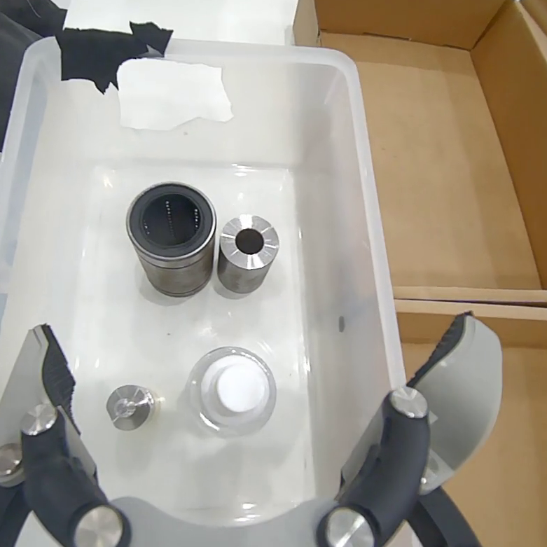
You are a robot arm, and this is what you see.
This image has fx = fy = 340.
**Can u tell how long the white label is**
~71 millimeters

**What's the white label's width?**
~44 millimeters

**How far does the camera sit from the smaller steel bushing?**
~224 millimeters

